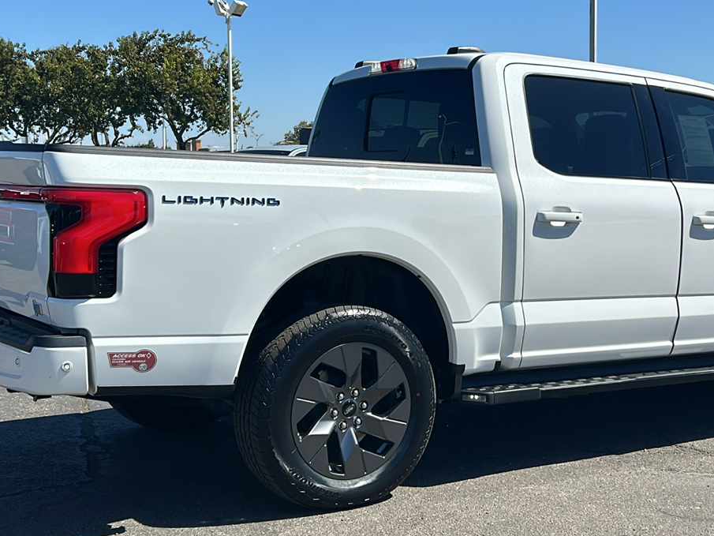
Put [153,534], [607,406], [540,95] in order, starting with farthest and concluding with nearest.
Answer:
1. [607,406]
2. [540,95]
3. [153,534]

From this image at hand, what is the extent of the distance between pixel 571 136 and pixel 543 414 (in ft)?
6.26

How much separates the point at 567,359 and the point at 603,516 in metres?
0.84

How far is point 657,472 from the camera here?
4.68 m

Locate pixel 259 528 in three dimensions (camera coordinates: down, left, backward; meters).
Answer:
(1.06, 0.39, -4.07)

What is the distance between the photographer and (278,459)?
399 centimetres

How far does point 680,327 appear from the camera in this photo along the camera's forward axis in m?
4.95

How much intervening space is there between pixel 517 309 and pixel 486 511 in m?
0.92

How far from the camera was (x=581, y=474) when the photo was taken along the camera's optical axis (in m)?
4.67

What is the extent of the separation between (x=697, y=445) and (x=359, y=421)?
6.77 ft

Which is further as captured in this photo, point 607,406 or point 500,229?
point 607,406

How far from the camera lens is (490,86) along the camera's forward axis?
4.64m

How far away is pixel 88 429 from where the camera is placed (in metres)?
5.74

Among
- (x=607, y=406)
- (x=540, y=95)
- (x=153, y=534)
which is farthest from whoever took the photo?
(x=607, y=406)

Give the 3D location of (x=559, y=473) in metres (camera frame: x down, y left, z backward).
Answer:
(0.99, -0.98, -4.71)

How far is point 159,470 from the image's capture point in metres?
4.90

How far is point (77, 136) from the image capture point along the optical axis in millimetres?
50192

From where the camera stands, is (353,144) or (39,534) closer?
(39,534)

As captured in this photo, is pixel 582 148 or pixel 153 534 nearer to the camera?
pixel 153 534

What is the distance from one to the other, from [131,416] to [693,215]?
318 cm

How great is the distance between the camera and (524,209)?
4464mm

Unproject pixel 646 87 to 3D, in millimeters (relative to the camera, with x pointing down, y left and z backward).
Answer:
(-959, -1536, -5088)

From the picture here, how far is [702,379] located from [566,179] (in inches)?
53.1
